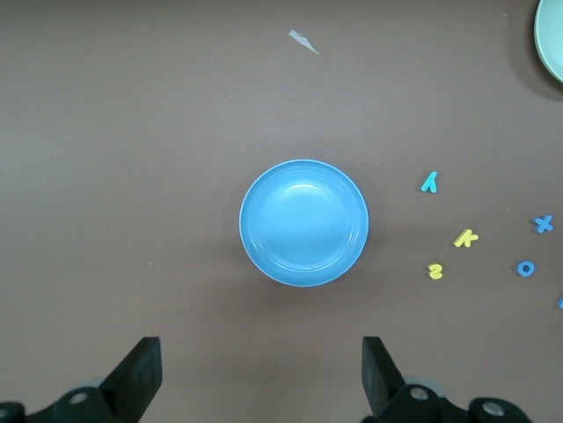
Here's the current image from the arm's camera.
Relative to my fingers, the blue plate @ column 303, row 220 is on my right.
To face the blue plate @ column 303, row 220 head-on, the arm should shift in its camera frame up.
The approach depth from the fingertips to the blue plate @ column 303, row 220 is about 15.0 in.
